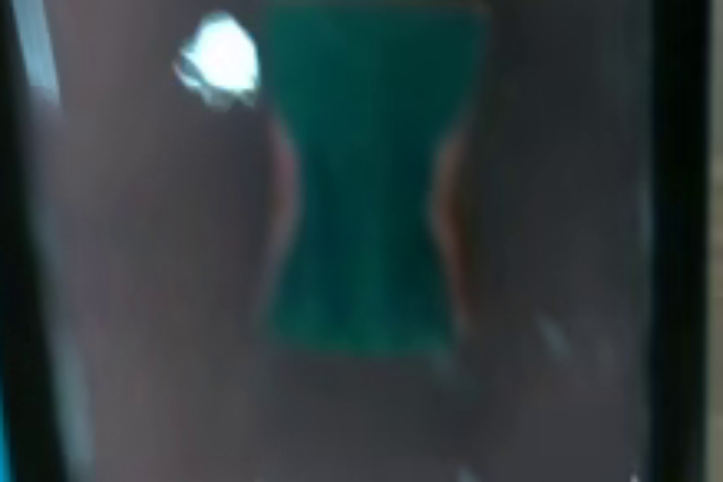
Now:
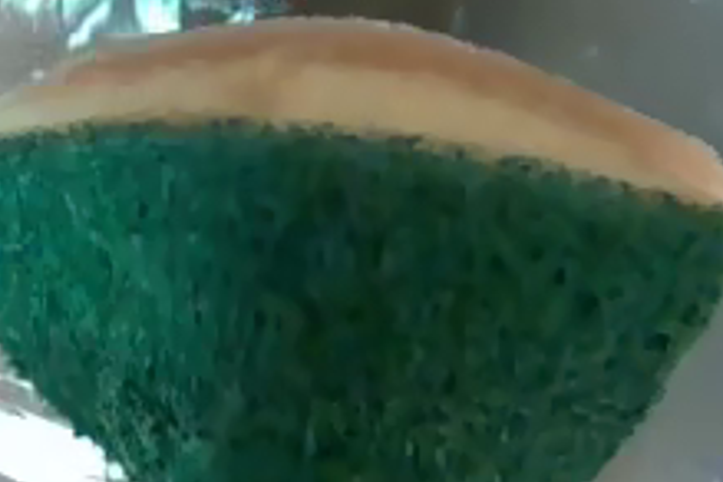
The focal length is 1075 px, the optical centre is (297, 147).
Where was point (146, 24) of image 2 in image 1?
hidden
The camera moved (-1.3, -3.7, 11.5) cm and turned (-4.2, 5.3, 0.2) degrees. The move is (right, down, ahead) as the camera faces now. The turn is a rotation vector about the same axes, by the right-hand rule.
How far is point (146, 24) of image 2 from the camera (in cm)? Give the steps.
Same point in image 1: hidden, so can't triangulate
Depth by eye ≈ 17.5 cm
